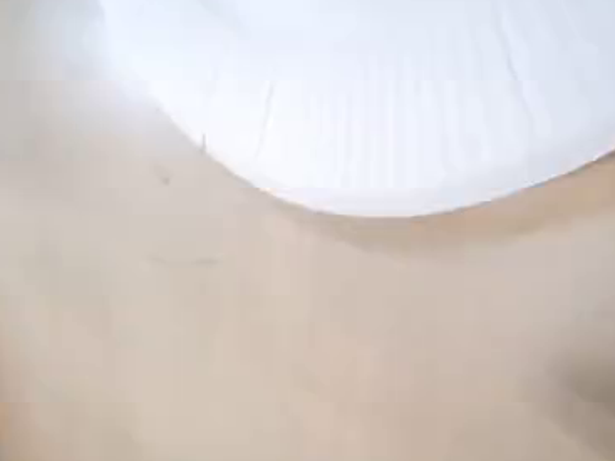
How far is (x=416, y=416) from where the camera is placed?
0.19 metres

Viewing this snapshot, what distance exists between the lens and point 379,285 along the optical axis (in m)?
0.19

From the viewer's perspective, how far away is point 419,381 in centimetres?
18.5

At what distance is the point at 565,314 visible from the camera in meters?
0.15

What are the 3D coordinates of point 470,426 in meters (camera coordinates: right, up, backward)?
(0.032, -0.039, -0.177)

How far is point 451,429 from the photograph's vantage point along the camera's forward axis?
182mm

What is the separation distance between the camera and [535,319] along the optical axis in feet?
0.52

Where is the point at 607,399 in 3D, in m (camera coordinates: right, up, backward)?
(0.052, -0.029, -0.151)

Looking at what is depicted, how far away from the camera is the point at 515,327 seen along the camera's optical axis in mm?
163

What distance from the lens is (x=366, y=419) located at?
0.20 meters

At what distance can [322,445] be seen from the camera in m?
0.21
